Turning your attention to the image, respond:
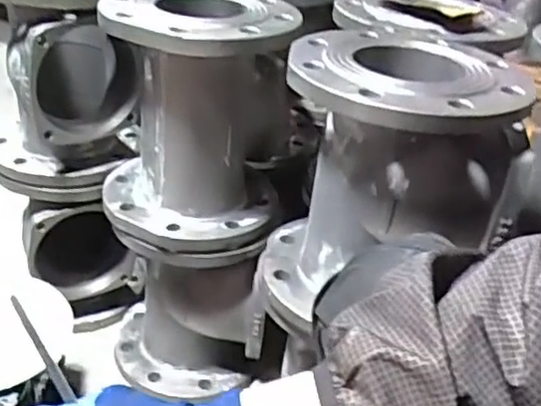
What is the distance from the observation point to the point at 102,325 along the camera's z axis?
0.96m

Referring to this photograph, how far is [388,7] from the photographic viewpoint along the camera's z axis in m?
0.78

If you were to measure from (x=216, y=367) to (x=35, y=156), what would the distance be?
14.96 inches

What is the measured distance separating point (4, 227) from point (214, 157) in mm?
457

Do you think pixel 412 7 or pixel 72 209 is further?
pixel 72 209

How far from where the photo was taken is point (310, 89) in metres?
0.54

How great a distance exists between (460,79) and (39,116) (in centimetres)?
47.5

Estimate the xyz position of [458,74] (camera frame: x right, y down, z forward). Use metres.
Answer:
(0.162, -0.112, 0.576)

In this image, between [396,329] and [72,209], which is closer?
[396,329]

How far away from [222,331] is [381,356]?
556mm

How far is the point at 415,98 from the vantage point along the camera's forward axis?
1.691 ft

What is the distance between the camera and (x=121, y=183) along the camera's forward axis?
81.8cm

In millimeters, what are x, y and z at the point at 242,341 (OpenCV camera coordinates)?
(-38, 185, 862)

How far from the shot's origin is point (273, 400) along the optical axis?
34.3 cm

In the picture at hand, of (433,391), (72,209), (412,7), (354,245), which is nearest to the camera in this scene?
(433,391)

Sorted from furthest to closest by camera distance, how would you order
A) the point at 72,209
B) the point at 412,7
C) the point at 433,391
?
the point at 72,209 > the point at 412,7 > the point at 433,391

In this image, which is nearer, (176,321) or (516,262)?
(516,262)

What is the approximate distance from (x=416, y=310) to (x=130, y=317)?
2.384 ft

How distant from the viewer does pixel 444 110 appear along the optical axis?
0.51 meters

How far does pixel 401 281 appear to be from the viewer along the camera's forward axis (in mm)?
348

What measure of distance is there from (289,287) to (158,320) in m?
0.26

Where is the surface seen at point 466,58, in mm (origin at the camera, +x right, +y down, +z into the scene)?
(182, -135, 621)

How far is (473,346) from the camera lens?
317 millimetres
